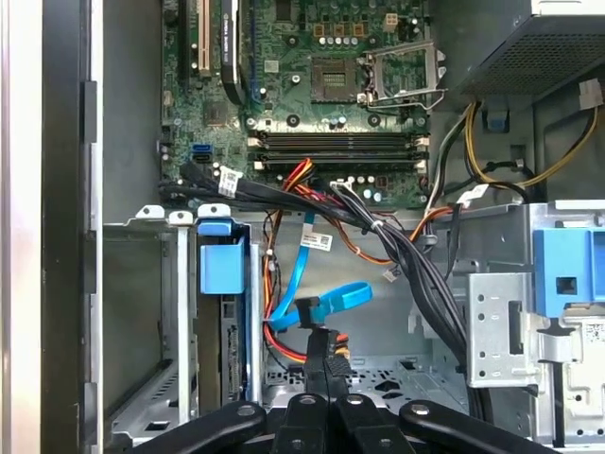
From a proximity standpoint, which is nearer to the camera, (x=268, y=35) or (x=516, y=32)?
(x=516, y=32)

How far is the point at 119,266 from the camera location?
10.32 inches

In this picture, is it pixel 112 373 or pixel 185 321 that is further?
pixel 112 373

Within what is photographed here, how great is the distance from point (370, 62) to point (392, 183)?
113 millimetres

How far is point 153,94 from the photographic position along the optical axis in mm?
325

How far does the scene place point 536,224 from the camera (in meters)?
0.200

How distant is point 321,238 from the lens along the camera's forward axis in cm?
30.1

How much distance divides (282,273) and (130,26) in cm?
23.5

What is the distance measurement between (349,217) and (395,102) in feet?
0.432

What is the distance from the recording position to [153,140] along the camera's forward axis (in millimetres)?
325

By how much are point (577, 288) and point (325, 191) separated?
0.566ft

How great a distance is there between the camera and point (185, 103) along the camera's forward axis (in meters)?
0.343

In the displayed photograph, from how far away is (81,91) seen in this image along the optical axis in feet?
0.610

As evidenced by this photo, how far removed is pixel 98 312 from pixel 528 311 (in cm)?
22.4

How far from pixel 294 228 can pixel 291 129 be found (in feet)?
0.300

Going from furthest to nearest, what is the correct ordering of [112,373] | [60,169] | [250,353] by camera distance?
[112,373] > [250,353] > [60,169]

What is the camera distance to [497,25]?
243mm

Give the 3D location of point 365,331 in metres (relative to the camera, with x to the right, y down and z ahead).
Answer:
(0.062, 0.095, 0.357)

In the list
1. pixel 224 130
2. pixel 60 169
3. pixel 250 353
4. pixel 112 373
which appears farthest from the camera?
pixel 224 130

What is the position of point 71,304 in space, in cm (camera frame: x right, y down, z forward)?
(-11.1, 3.5, 18.1)

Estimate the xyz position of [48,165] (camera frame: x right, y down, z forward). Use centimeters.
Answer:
(-12.3, -3.2, 18.2)

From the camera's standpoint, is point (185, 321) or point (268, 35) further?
point (268, 35)

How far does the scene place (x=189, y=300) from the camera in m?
0.205
